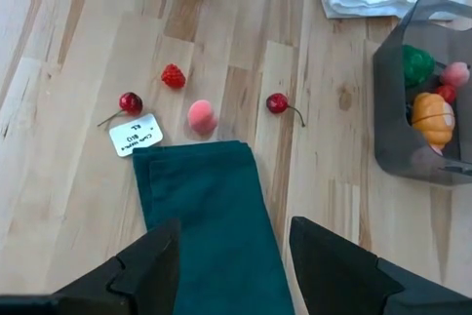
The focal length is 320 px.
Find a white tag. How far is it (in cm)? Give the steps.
Location: (137, 133)
Opposite edges: (114, 144), (157, 125)
Apparent span = sqrt((157 - 114)^2 + (144 - 125)^2) = 47 px
True span: about 4.9 cm
Distance = focal length * true span / apparent span = 320 * 4.9 / 47 = 33.4 cm
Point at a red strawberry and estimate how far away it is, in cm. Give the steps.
Location: (173, 77)
Opposite edges: (165, 69), (182, 86)
Apparent span = sqrt((182 - 165)^2 + (86 - 69)^2) = 24 px
True span: about 2.6 cm
Distance = focal length * true span / apparent span = 320 * 2.6 / 24 = 34.7 cm
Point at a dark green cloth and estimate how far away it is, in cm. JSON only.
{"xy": [198, 184], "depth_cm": 32.4}
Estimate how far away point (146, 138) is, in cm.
33.3
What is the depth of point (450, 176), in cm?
34.8
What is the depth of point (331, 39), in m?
0.418
